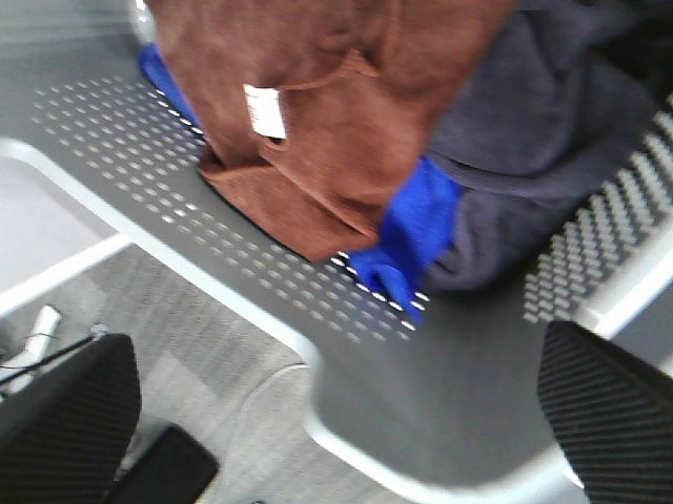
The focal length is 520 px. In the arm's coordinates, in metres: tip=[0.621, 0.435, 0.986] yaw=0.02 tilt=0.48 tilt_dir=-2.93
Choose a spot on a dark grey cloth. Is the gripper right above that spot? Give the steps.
Dark grey cloth: at (536, 135)
Where the gripper would land: (487, 159)
Error right in the image ≈ 0.020 m
Error up in the image ≈ 0.016 m
Image right, in the arm's axes = (cos(yaw), sin(yaw)) = (cos(0.02), sin(0.02)) = (1.000, 0.020)
Image up, in the arm's axes = (-sin(yaw), cos(yaw)) = (-0.020, 1.000)
Move = error right · image right + error up · image up = 0.020 · (1.000, 0.020) + 0.016 · (-0.020, 1.000) = (0.020, 0.016) m
Target = tip + move = (0.621, 0.435) + (0.020, 0.016) = (0.641, 0.451) m
Distance to move = √(0.020² + 0.016²) = 0.026 m
Lined up (within 0.02 m)? 0.026 ≥ 0.02, so no
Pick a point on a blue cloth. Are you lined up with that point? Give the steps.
Blue cloth: at (415, 230)
Where the gripper would land: (487, 159)
Error right in the image ≈ -0.034 m
Error up in the image ≈ -0.048 m
Image right, in the arm's axes = (cos(yaw), sin(yaw)) = (cos(0.02), sin(0.02)) = (1.000, 0.020)
Image up, in the arm's axes = (-sin(yaw), cos(yaw)) = (-0.020, 1.000)
Move = error right · image right + error up · image up = -0.034 · (1.000, 0.020) + (-0.048) · (-0.020, 1.000) = (-0.033, -0.049) m
Target = tip + move = (0.621, 0.435) + (-0.033, -0.049) = (0.588, 0.386) m
Distance to move = √((-0.033)² + (-0.049)²) = 0.059 m
Lined up (within 0.02 m)? 0.059 ≥ 0.02, so no
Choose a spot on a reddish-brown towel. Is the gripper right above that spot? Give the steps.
Reddish-brown towel: at (314, 106)
Where the gripper would land: (487, 159)
Error right in the image ≈ -0.095 m
Error up in the image ≈ 0.017 m
Image right, in the arm's axes = (cos(yaw), sin(yaw)) = (cos(0.02), sin(0.02)) = (1.000, 0.020)
Image up, in the arm's axes = (-sin(yaw), cos(yaw)) = (-0.020, 1.000)
Move = error right · image right + error up · image up = -0.095 · (1.000, 0.020) + 0.017 · (-0.020, 1.000) = (-0.095, 0.015) m
Target = tip + move = (0.621, 0.435) + (-0.095, 0.015) = (0.526, 0.450) m
Distance to move = √((-0.095)² + 0.015²) = 0.096 m
Lined up (within 0.02 m)? 0.096 ≥ 0.02, so no
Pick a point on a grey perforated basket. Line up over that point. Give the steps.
Grey perforated basket: at (125, 135)
Where the gripper would land: (487, 159)
Error right in the image ≈ -0.208 m
Error up in the image ≈ -0.010 m, after correcting for the viewing angle (in raw pixels, the point is above the landing spot)
Image right, in the arm's axes = (cos(yaw), sin(yaw)) = (cos(0.02), sin(0.02)) = (1.000, 0.020)
Image up, in the arm's axes = (-sin(yaw), cos(yaw)) = (-0.020, 1.000)
Move = error right · image right + error up · image up = -0.208 · (1.000, 0.020) + (-0.010) · (-0.020, 1.000) = (-0.208, -0.014) m
Target = tip + move = (0.621, 0.435) + (-0.208, -0.014) = (0.413, 0.421) m
Distance to move = √((-0.208)² + (-0.014)²) = 0.208 m
Lined up before the move (within 0.02 m)? 0.208 ≥ 0.02, so no
